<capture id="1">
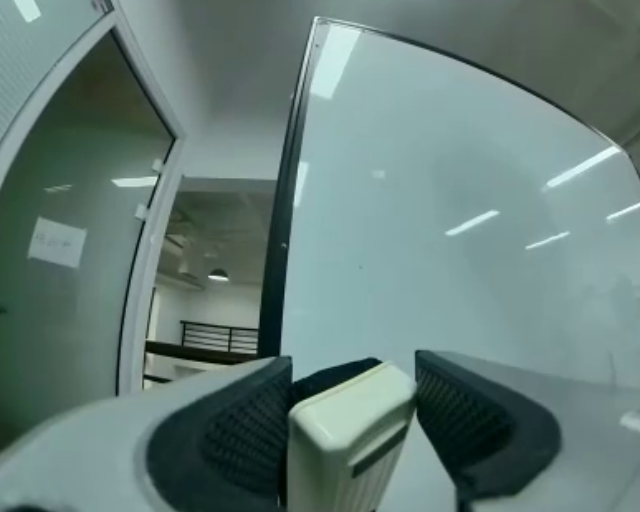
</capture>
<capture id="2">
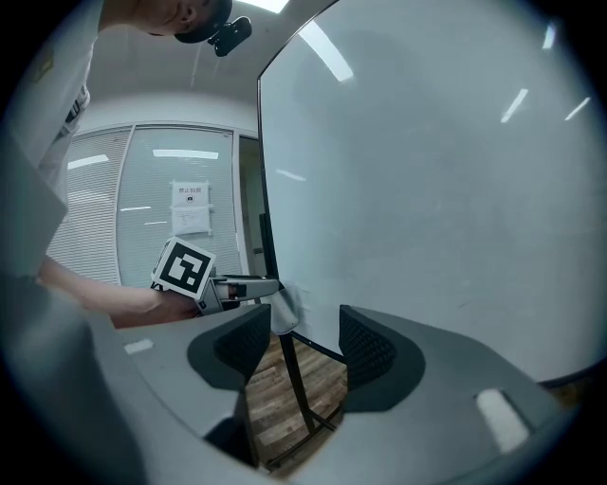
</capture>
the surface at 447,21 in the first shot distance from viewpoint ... 1.48 meters
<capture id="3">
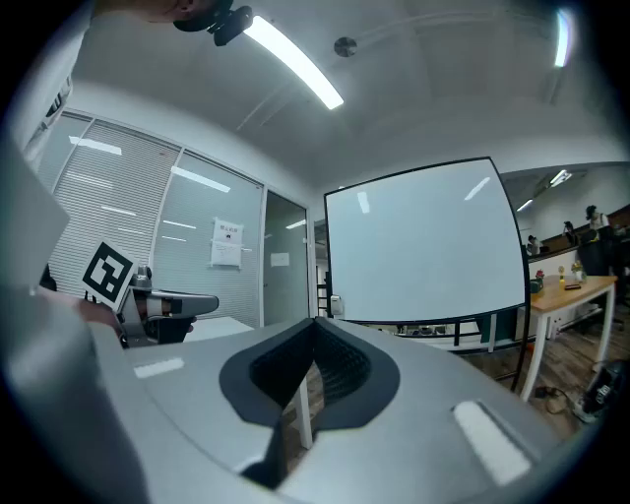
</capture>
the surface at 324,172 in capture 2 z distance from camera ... 0.22 meters
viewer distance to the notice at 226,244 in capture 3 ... 1.42 meters
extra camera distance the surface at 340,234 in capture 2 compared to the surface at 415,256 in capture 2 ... 0.07 meters
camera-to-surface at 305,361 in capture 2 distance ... 1.07 meters
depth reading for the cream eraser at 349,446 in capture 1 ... 0.07 meters
